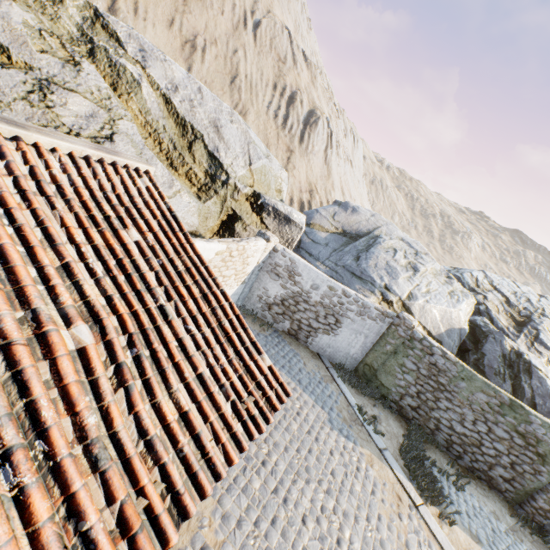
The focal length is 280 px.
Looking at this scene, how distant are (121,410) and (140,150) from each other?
8297 mm

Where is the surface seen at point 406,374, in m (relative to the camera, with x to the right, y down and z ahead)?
(4.81, 3.62, 10.03)

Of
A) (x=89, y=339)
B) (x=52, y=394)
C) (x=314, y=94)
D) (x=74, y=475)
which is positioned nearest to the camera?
(x=74, y=475)

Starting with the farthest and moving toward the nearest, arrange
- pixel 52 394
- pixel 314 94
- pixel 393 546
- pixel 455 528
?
pixel 314 94
pixel 455 528
pixel 393 546
pixel 52 394

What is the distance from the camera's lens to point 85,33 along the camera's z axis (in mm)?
9430

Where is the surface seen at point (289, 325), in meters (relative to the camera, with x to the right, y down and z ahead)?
(0.58, 2.05, 11.21)

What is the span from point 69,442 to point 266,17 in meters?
53.4

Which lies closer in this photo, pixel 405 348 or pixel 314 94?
pixel 405 348

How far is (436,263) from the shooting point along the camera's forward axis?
14.8 m

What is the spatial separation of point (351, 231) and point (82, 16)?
546 inches

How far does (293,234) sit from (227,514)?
943 cm

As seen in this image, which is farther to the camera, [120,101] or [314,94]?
[314,94]

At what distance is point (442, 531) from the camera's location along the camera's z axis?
6.80 m

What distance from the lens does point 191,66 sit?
2758 cm

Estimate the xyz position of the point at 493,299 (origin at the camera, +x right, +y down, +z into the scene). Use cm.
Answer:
(1264, 142, 1590)

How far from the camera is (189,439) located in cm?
246

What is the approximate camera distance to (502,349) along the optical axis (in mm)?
11516

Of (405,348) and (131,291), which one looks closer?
(131,291)

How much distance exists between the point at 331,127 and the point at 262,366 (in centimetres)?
4169

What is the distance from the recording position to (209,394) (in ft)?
9.39

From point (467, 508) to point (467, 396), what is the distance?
310 cm

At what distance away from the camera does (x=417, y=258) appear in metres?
14.1

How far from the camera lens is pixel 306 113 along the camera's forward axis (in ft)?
120
